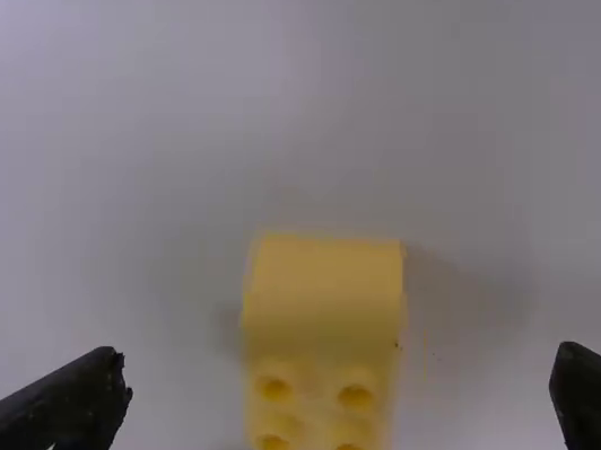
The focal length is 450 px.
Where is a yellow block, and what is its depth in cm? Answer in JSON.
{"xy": [323, 327], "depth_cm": 8.3}
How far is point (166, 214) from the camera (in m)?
0.10
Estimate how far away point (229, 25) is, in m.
0.08
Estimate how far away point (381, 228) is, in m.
0.10
